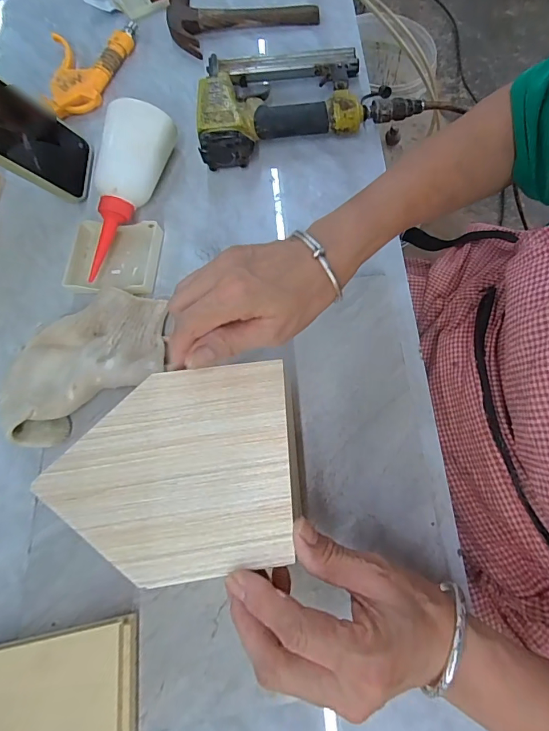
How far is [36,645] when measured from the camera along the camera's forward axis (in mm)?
338

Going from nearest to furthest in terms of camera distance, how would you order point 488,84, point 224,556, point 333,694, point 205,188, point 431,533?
1. point 333,694
2. point 224,556
3. point 431,533
4. point 205,188
5. point 488,84

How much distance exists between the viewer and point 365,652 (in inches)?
8.92

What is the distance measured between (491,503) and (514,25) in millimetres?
1840

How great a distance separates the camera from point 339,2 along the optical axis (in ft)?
1.498

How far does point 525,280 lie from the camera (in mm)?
235

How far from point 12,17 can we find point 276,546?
2.276 feet

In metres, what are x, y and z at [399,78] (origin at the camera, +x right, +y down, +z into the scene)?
(0.407, -0.936, 1.107)

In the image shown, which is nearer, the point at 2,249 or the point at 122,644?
the point at 122,644

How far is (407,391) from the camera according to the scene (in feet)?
1.146

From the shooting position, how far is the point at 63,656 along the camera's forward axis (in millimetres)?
332

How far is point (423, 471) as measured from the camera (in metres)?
0.338

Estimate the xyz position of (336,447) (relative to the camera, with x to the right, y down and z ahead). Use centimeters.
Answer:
(5.7, 6.1, 34.8)

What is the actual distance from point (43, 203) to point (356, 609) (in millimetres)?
456

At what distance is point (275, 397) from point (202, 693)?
20.6 cm

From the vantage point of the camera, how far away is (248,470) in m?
0.274

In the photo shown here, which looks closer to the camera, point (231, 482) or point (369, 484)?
point (231, 482)

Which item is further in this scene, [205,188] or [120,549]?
[205,188]

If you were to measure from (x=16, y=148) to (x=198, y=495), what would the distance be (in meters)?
0.344

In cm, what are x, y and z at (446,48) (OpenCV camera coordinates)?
(62.9, -116.5, 119.7)

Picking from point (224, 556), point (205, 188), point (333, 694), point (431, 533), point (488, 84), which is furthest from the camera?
point (488, 84)

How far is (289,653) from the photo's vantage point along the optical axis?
0.797 ft

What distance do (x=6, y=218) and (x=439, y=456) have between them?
1.561 ft
